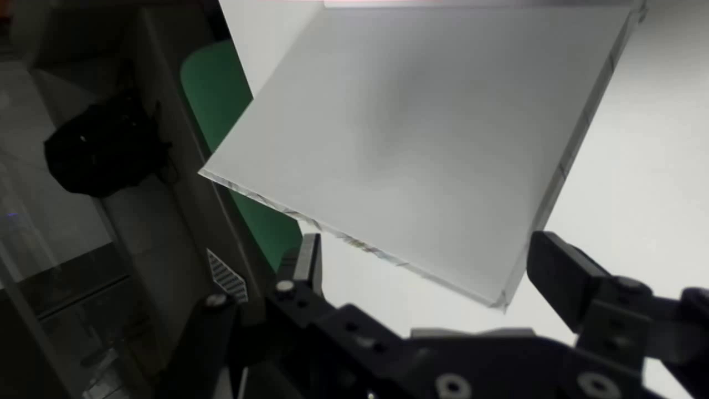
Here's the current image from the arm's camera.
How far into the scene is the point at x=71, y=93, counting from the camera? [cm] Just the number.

163

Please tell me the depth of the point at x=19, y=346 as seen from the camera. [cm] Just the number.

186

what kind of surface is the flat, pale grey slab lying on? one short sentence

It's on a plain white tabletop.

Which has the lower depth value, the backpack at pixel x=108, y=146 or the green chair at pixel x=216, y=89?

green chair

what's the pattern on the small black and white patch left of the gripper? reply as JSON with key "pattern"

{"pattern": "stripes"}

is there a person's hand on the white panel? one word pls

No

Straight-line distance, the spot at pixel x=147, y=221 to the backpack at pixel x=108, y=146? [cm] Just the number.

41

